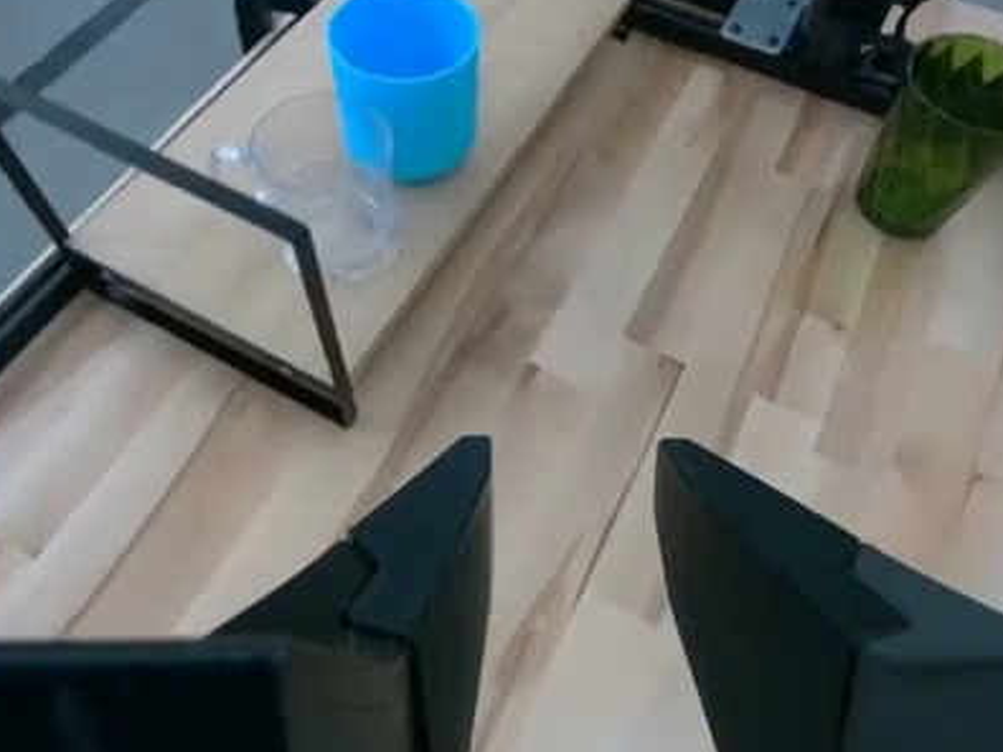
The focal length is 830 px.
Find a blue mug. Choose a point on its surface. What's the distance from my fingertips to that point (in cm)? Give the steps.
Where the fingertips would meet: at (578, 472), depth ≈ 11.0 cm
Blue mug: at (402, 29), depth ≈ 55.1 cm
Ahead = object depth − fingertip depth = 55.1 − 11.0 = 44.1 cm
Right of the fingertips ≈ -7.7 cm
Down from the fingertips ≈ -22.0 cm
Distance = √(ahead² + right² + down²) = √(44.1² + (-7.7)² + (-22.0)²) = 49.9 cm
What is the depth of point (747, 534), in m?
0.076
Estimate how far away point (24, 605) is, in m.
0.443
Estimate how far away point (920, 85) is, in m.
0.555
